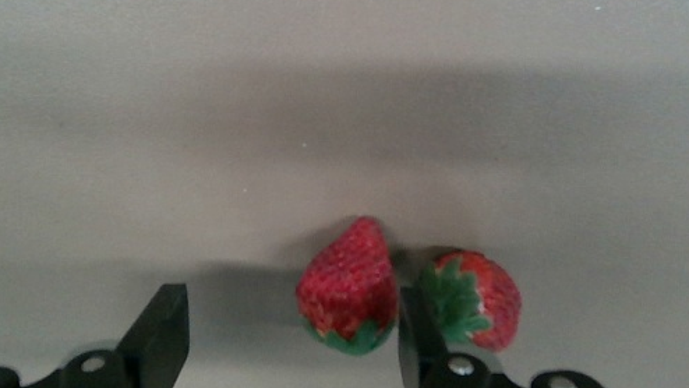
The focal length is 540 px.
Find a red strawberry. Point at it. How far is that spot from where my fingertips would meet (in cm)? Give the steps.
Where the fingertips would meet: at (297, 311), depth ~ 16.4 cm
Red strawberry: at (346, 291), depth ~ 15.3 cm
Ahead = object depth - fingertip depth = 15.3 - 16.4 = -1.1 cm
Right of the fingertips ~ 1.5 cm
Down from the fingertips ~ -1.0 cm
Distance = sqrt(ahead**2 + right**2 + down**2) = sqrt((-1.1)**2 + 1.5**2 + (-1.0)**2) = 2.1 cm
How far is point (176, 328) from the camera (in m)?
0.143
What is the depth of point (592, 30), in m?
0.165
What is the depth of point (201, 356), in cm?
18.1
